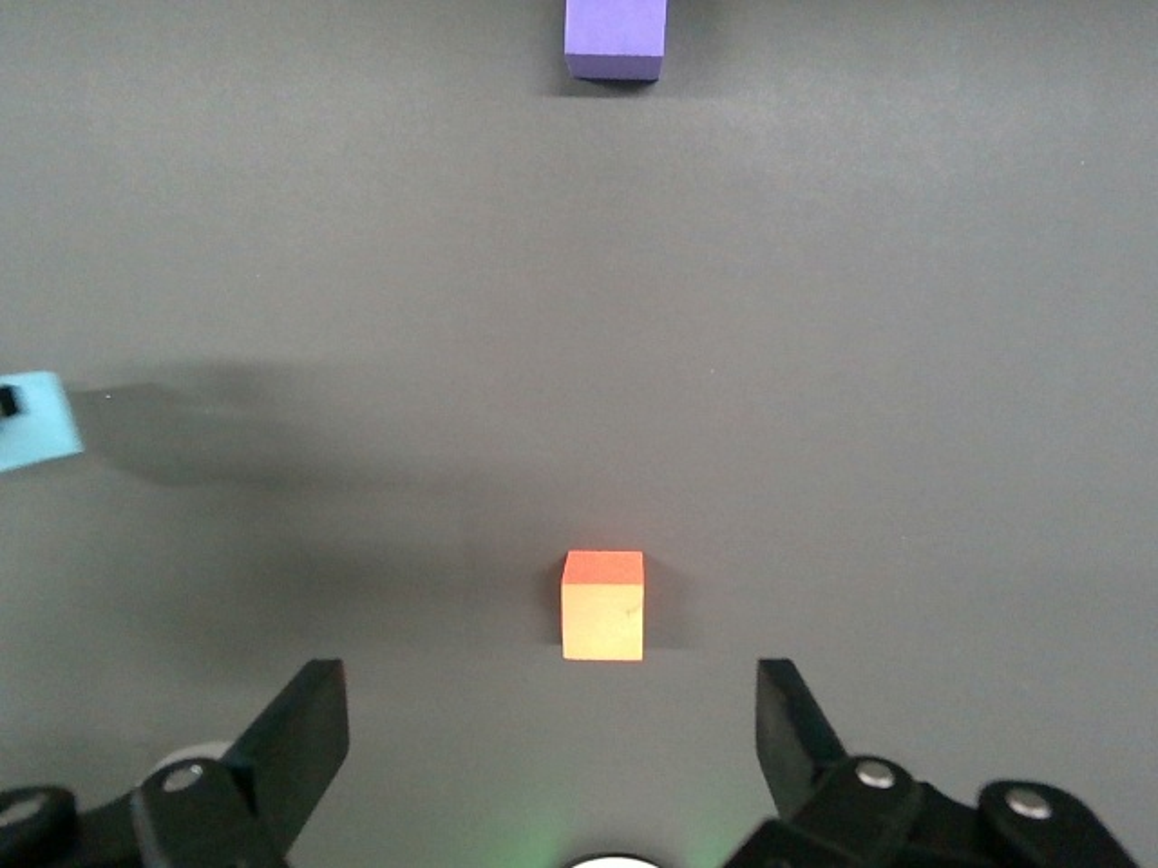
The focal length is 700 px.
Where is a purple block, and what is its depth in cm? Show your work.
Pixel: (612, 40)
Opposite edges: (565, 40), (663, 40)
Apparent span = 663 - 565 = 98 px
Physical span ≈ 6.0 cm
Depth = focal length * physical span / apparent span = 700 * 6.0 / 98 = 42.9 cm
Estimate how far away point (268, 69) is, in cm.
49.9
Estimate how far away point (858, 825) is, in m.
0.095
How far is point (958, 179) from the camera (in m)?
0.487
